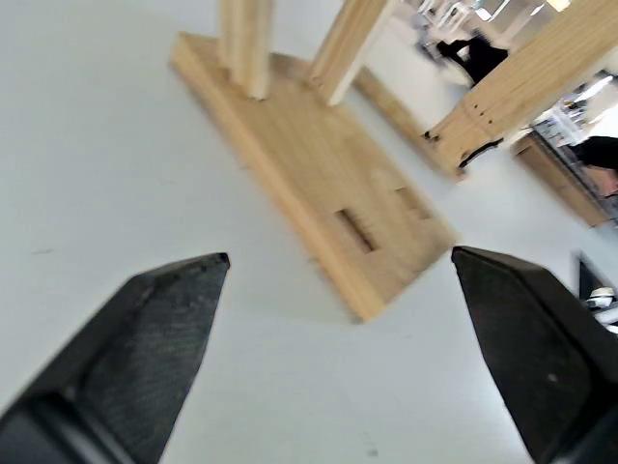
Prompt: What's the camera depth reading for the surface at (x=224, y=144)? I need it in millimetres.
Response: ~208 millimetres

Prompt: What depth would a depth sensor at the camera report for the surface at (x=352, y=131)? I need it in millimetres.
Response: ~287 millimetres

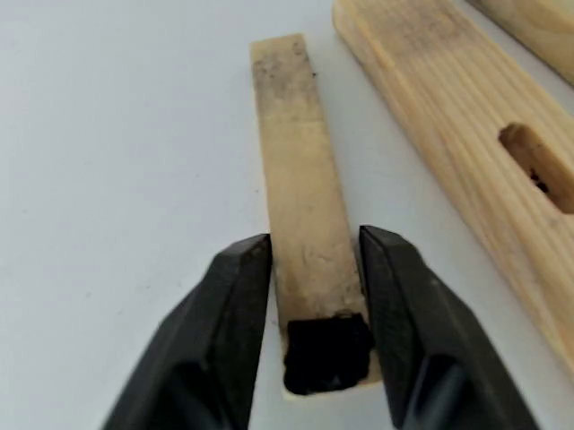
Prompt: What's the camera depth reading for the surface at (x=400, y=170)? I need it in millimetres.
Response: ~116 millimetres

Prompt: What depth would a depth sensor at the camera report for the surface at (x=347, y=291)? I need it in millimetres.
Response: ~85 millimetres

